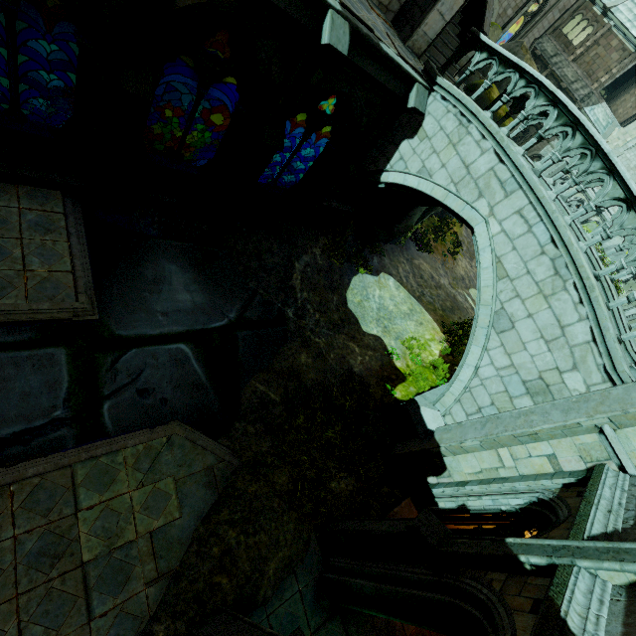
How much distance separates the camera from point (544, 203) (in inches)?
275

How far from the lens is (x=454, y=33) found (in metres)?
10.7

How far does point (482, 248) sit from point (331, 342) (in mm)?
5504

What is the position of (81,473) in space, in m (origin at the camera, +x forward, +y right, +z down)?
(5.66, -4.20, 2.77)

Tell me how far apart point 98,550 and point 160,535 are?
963 mm

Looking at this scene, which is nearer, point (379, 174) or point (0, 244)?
point (0, 244)

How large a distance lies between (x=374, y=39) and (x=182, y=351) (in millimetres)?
8449

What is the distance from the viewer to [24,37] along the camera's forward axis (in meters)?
13.5

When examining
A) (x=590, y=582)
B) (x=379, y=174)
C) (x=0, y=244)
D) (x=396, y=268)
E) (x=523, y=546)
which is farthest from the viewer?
(x=396, y=268)

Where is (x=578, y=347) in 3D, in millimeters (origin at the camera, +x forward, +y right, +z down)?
(6828, 5601, 629)

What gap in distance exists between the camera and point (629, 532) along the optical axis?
4.61 meters

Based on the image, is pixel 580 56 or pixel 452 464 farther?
pixel 580 56

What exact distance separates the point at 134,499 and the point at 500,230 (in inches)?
387

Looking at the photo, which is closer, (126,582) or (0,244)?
(126,582)

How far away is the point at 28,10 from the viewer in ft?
41.5

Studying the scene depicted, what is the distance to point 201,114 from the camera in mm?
25250

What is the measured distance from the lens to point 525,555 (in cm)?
449

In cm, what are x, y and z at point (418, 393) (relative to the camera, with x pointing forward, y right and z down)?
(1156, 367, 273)

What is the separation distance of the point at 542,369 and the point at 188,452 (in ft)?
26.8

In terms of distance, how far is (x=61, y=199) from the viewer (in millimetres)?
7582

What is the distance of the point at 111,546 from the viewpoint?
5.50 meters

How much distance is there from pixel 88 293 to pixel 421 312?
12700 millimetres

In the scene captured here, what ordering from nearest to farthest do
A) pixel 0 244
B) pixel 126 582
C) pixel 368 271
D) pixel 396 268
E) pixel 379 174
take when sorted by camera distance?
pixel 126 582 < pixel 0 244 < pixel 379 174 < pixel 368 271 < pixel 396 268
